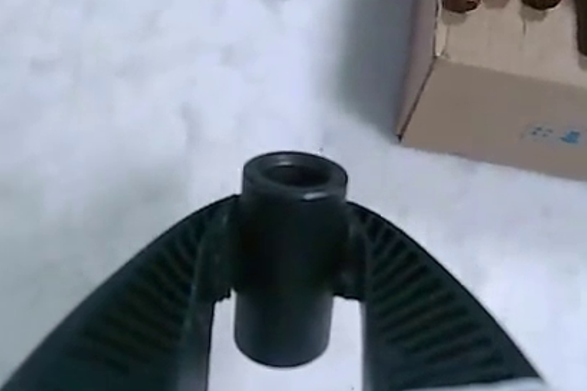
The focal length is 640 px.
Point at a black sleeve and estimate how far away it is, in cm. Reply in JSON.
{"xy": [287, 269], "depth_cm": 12.0}
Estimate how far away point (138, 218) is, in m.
0.197
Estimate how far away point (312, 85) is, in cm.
22.2
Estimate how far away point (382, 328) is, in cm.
9.6
